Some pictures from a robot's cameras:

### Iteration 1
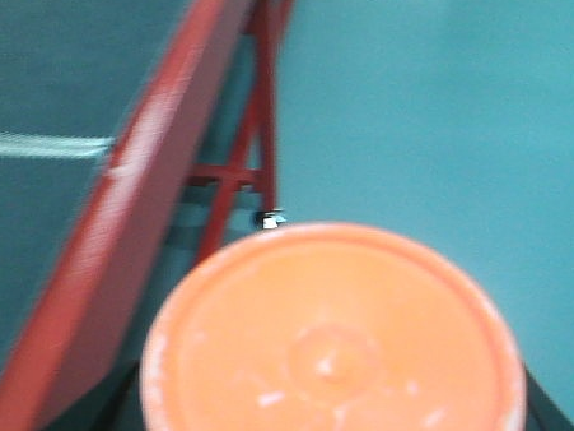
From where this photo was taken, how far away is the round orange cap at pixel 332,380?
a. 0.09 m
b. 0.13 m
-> a
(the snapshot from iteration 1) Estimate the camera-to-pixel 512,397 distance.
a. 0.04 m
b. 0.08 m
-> b
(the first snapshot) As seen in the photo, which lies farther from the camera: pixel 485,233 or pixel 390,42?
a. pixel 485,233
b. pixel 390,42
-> b

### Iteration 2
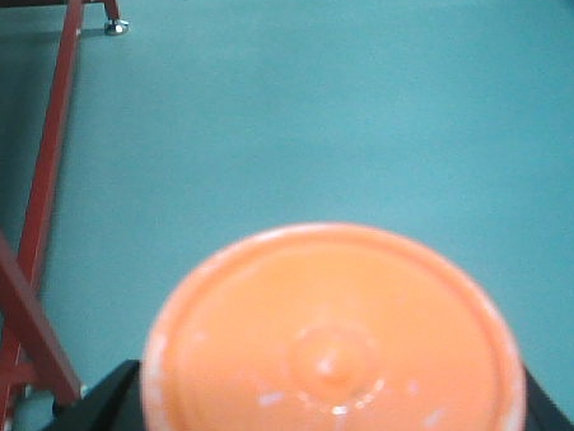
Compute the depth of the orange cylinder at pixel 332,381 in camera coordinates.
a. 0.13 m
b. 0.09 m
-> b
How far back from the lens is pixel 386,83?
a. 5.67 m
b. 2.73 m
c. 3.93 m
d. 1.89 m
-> d
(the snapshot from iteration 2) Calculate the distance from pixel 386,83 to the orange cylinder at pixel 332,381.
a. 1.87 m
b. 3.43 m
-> a
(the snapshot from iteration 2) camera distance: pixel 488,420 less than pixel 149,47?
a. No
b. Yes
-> b
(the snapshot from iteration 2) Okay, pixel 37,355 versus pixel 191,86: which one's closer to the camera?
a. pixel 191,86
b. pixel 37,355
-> b
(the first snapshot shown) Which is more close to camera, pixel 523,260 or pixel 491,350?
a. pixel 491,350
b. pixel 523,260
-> a
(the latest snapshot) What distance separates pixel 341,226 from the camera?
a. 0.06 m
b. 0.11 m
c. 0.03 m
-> b
